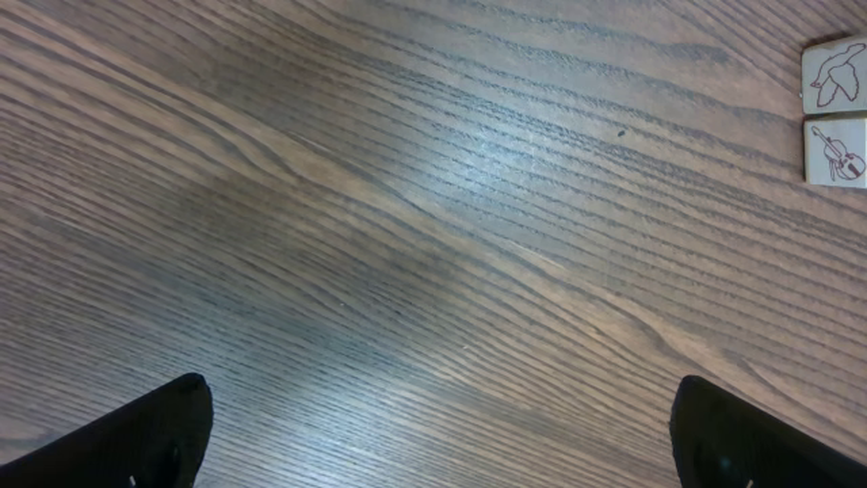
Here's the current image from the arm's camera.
Q1. whats the distance to the block located at 835,136 from the gripper fingers
A1. approx. 8.6 in

